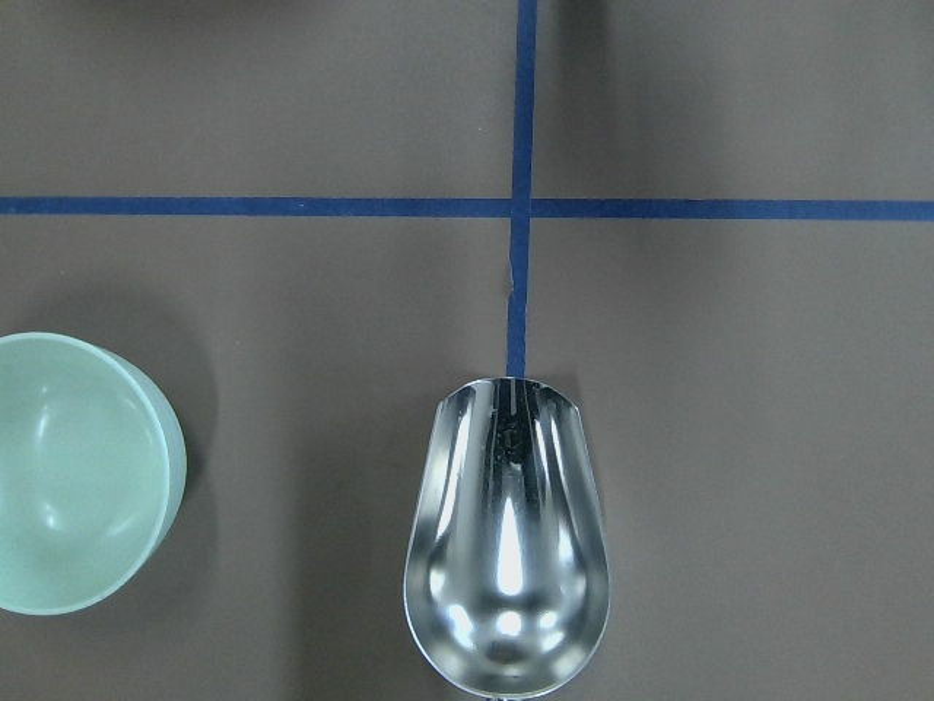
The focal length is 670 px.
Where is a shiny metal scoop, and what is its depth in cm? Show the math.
Position in the image: (507, 576)
Edges: (410, 538), (603, 538)
Size in the image = 603 - 410 = 193 px
Real size ≈ 9.6 cm
Distance = focal length · real size / size in the image = 670 · 9.6 / 193 = 33.3 cm
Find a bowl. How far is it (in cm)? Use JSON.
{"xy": [92, 446], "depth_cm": 37.4}
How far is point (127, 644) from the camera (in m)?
0.38
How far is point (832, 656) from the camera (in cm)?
34.5
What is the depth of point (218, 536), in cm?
37.4
